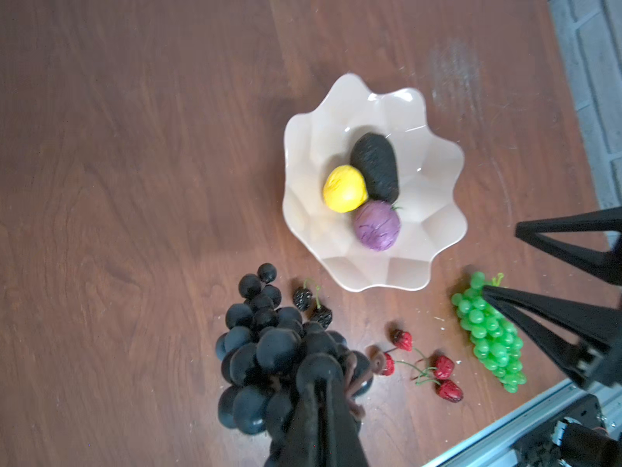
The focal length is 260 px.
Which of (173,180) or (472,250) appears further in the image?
(472,250)

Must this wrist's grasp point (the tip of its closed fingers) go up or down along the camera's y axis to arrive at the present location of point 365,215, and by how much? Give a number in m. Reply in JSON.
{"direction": "up", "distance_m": 0.074}

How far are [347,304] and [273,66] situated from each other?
32.2cm

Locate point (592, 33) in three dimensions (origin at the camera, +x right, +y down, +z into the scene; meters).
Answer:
(0.587, -0.390, 0.530)

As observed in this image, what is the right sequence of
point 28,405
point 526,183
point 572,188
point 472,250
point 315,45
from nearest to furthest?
point 28,405 → point 315,45 → point 472,250 → point 526,183 → point 572,188

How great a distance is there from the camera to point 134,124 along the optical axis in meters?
0.318

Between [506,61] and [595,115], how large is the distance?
0.250 m

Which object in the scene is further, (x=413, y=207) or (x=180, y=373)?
(x=413, y=207)

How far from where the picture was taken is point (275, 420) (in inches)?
3.56

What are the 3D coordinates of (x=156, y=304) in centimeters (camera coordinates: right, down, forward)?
(-17.3, 7.5, 30.1)

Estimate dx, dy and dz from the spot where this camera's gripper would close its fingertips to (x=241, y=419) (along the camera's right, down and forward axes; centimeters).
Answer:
(-2.9, 0.9, 0.2)

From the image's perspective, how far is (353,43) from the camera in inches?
16.02

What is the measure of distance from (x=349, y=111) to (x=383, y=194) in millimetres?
114

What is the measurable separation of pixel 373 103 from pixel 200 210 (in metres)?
0.259

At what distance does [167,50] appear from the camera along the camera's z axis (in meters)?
0.337

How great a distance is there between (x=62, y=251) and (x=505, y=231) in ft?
2.051

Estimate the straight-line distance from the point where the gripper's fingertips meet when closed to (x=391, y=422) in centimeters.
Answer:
34.2

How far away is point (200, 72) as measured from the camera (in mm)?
343

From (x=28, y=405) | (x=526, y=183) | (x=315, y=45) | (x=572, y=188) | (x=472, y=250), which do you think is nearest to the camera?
(x=28, y=405)

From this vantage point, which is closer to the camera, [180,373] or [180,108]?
[180,373]

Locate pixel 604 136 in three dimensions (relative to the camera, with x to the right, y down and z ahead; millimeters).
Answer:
(625, -192, 531)

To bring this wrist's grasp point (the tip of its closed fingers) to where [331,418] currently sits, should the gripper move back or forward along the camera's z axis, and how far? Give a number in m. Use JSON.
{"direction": "back", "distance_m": 0.020}

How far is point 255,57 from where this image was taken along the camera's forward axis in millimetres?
364

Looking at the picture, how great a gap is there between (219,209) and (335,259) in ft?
0.502

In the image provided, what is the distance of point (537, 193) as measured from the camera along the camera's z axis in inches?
18.86

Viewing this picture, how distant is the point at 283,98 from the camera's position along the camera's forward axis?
36.7 centimetres

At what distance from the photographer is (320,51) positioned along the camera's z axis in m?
0.390
